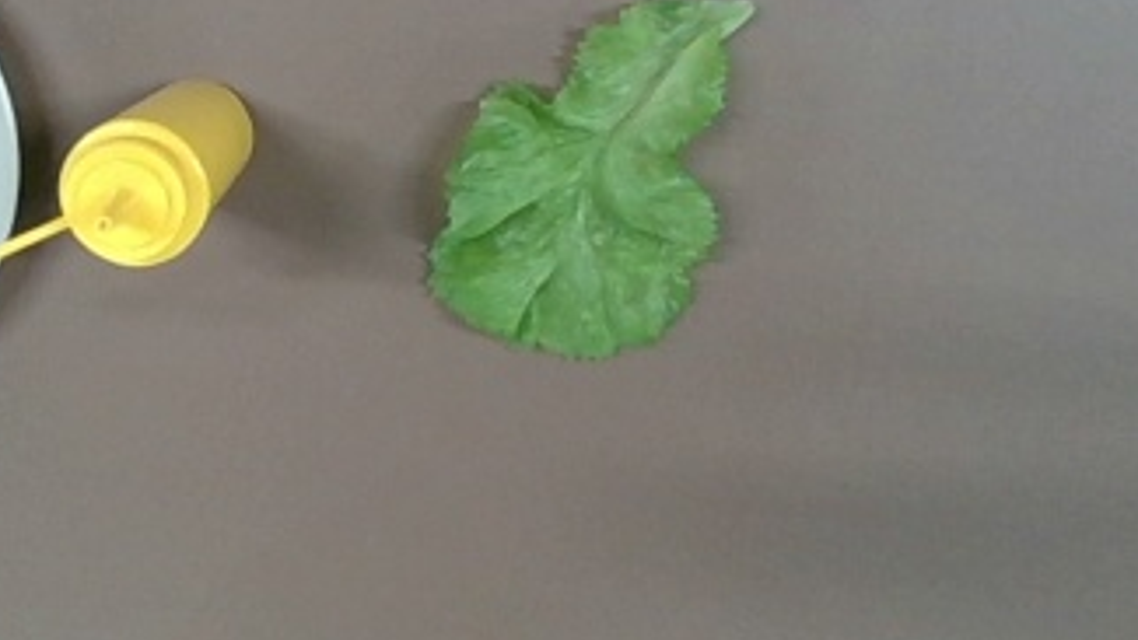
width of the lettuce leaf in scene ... 10.0 cm
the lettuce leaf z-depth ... 56.3 cm
